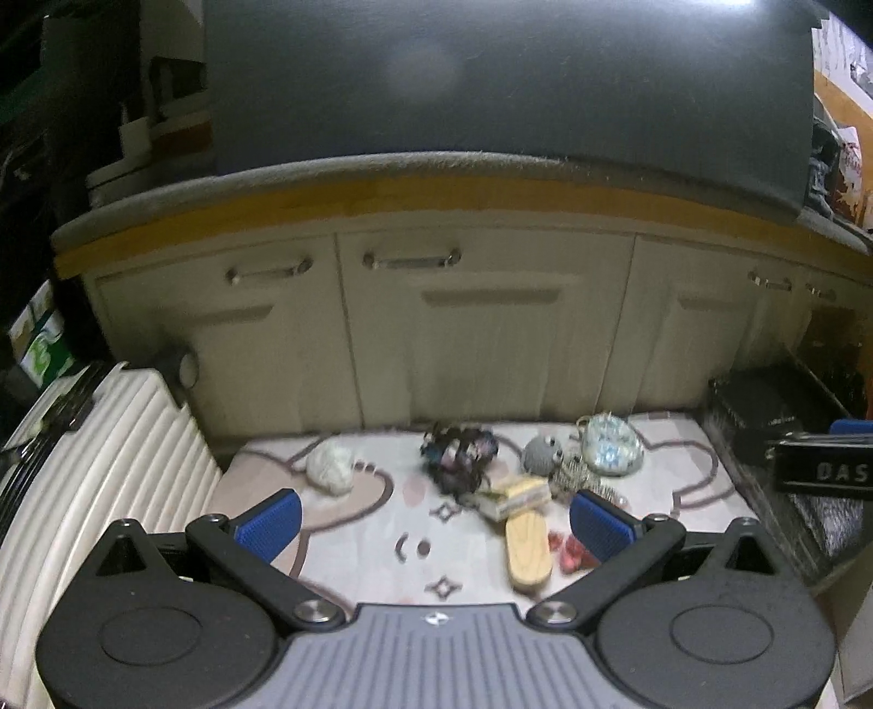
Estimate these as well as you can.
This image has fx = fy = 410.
> Is the 4.4 in opening of the gripper too small for the grey googly-eyed toy located at (544, 454)?
no
> in this photo, which way does the ribbed white suitcase located at (137, 458) have to slide to end up at the grey googly-eyed toy located at (544, 454): right or left?
right
> To reach the grey googly-eyed toy located at (544, 454), which is stationary, would the ribbed white suitcase located at (137, 458) move closer to the camera or farther from the camera?
farther
> Against the ribbed white suitcase located at (137, 458), is the wooden block located at (528, 559) positioned right or left in this shot?
right
